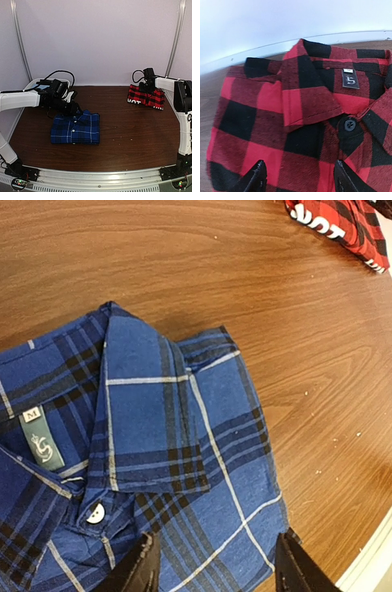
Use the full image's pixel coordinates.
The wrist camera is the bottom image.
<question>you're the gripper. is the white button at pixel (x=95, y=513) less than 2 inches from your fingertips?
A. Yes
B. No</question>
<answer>B</answer>
